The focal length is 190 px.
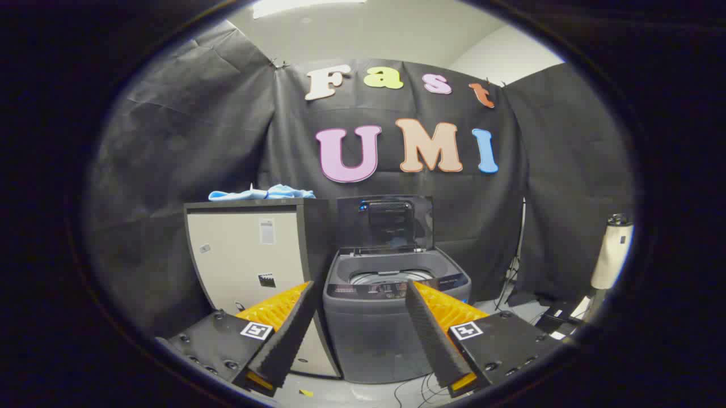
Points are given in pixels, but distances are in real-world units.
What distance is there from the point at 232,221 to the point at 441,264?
584 millimetres

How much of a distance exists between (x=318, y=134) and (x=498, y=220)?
1.11 m

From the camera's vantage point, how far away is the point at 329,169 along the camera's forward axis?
83.1 cm

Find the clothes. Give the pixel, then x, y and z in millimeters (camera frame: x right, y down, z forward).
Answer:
[261, 194], at (-245, -45, 380)

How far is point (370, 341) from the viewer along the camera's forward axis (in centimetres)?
32.8

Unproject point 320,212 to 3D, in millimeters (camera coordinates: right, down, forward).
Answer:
(-132, 4, 504)

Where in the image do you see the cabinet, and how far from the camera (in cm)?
(249, 255), 35.7 cm

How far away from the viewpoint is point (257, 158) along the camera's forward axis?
761mm

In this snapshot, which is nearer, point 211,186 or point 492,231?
point 211,186

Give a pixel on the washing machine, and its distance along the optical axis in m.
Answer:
(392, 317), 0.317 m

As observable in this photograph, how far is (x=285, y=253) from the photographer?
1.183 ft

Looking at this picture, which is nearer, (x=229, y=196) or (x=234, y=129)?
(x=229, y=196)

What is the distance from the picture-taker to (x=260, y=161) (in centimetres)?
78.6

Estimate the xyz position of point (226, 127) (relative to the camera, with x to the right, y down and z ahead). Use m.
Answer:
(-0.609, -0.413, 0.542)

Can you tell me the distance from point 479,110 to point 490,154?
36.5cm

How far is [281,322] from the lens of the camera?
76 mm

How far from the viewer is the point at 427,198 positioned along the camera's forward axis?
670mm

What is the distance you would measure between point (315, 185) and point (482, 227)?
0.90 m

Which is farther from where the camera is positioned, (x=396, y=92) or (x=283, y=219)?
(x=396, y=92)

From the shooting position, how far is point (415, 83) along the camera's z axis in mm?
836
